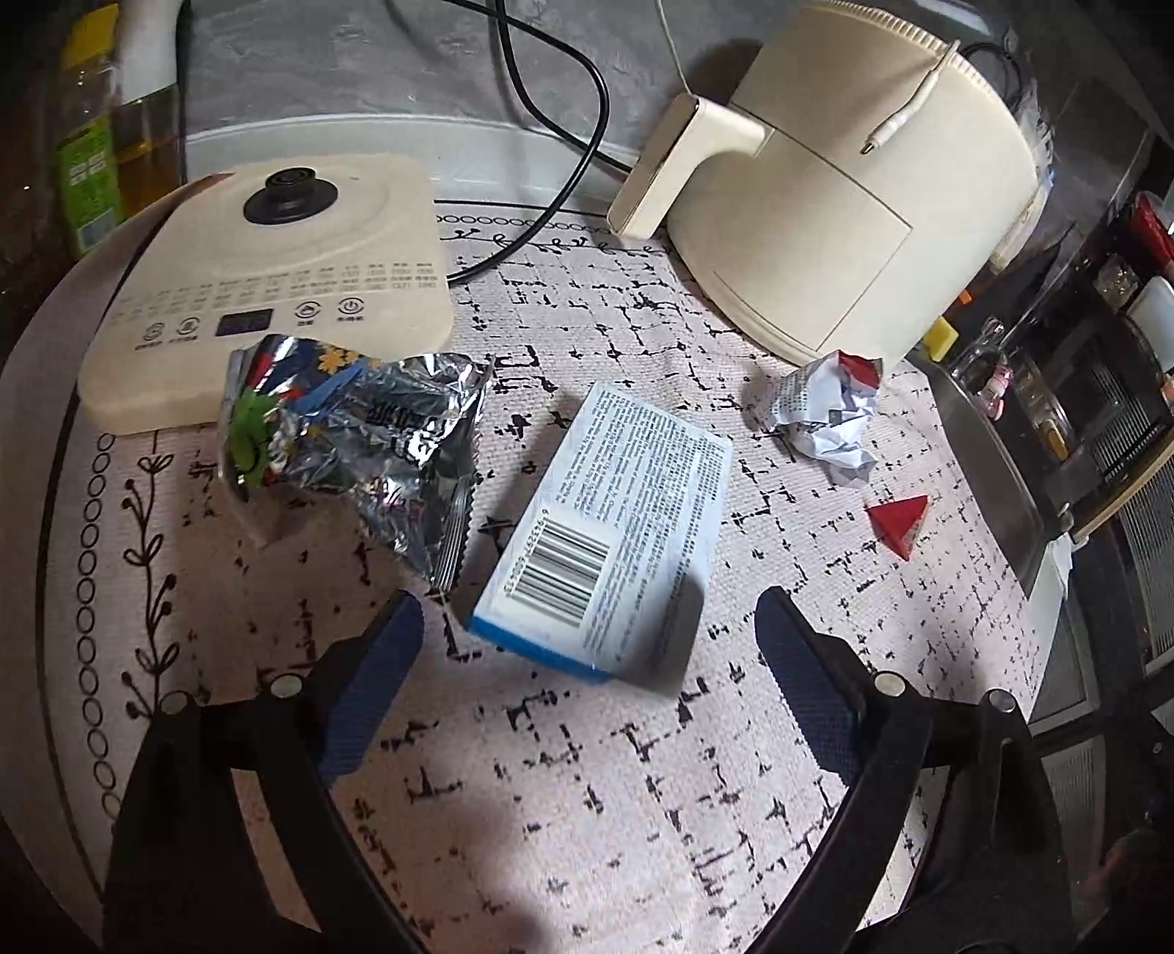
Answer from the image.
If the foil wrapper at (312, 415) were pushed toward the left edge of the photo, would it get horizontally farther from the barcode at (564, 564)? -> yes
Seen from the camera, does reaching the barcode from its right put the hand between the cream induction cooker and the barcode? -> no
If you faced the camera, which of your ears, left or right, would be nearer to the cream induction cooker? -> right
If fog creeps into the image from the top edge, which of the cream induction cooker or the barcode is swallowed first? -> the cream induction cooker
